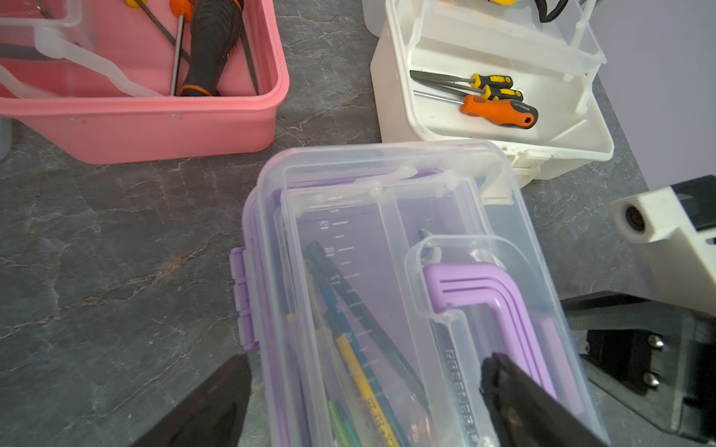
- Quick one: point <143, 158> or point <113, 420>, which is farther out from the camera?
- point <143, 158>
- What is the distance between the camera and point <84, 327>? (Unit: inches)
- 6.7 inches
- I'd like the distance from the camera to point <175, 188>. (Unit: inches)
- 8.2 inches
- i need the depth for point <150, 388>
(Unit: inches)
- 6.8 inches
